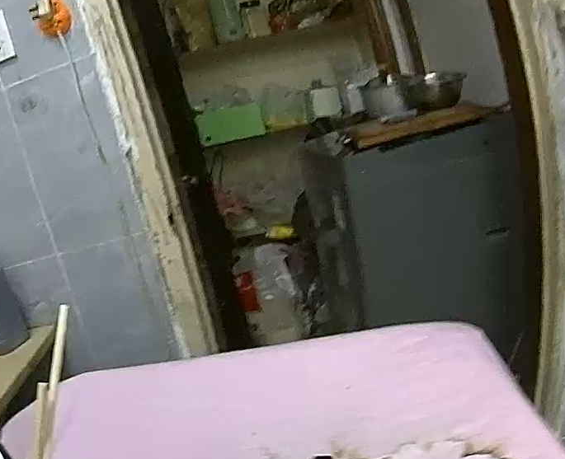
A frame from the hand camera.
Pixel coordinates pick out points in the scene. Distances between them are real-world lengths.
Between pixel (226, 120) and pixel (196, 168), the distance is 1.2 ft.
The range from the camera to pixel (457, 148) is 3.9 ft.
A string stretched from pixel (457, 148) to pixel (105, 355) would measure 3.0 ft.
